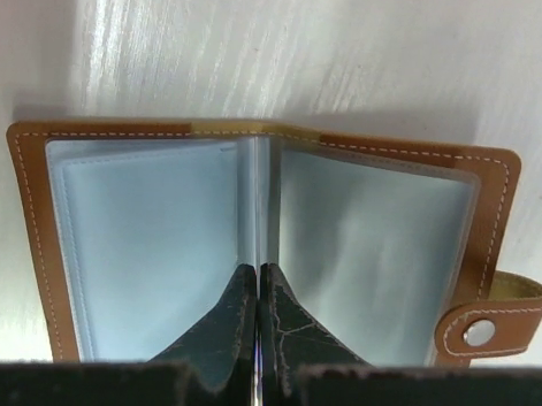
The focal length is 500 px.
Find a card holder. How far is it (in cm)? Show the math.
Pixel: (166, 203)
Edge pixels: (30, 238), (500, 246)
Apparent size = √((500 - 30)² + (246 - 238)²) = 470 px
Real size ≈ 15.5 cm
Depth = focal length · real size / apparent size = 500 · 15.5 / 470 = 16.5 cm
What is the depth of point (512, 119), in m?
0.163
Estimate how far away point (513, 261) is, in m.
0.185
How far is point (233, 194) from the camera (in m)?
0.159
